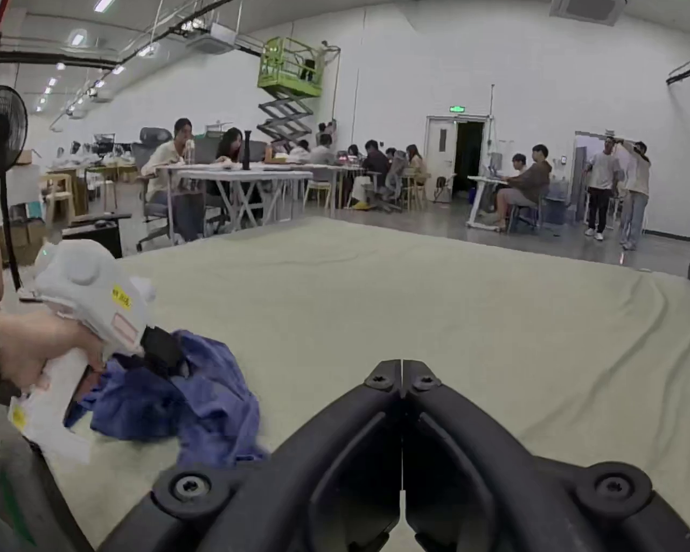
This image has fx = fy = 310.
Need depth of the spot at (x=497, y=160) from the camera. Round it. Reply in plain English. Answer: Measured from the camera, the spot at (x=497, y=160) is 562 cm away.
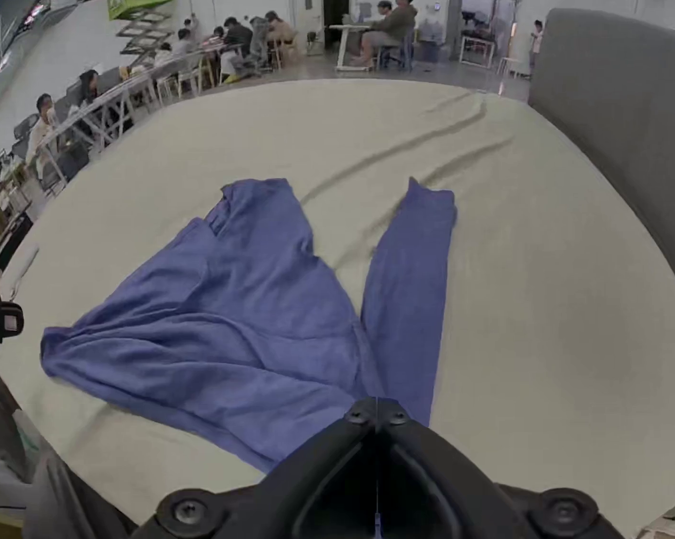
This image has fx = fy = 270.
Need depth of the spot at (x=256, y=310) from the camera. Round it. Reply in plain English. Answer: Measured from the camera, the spot at (x=256, y=310) is 27 cm away.
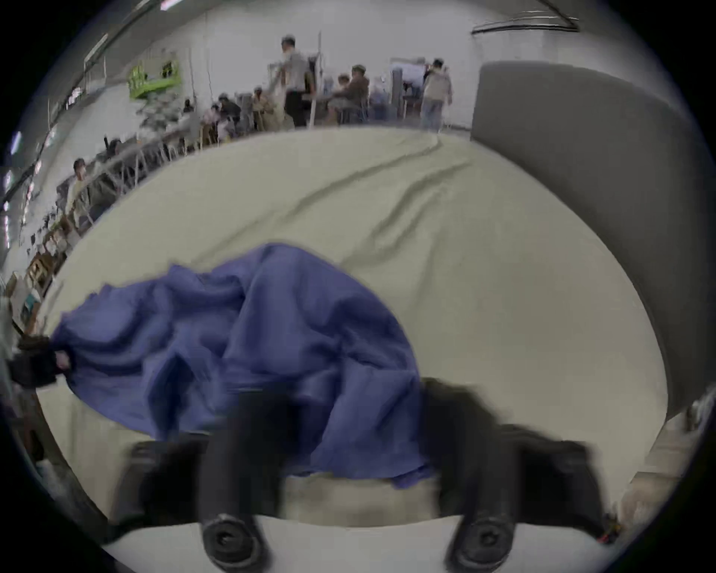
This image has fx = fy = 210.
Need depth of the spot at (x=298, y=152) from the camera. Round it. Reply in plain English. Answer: Measured from the camera, the spot at (x=298, y=152) is 51 cm away.
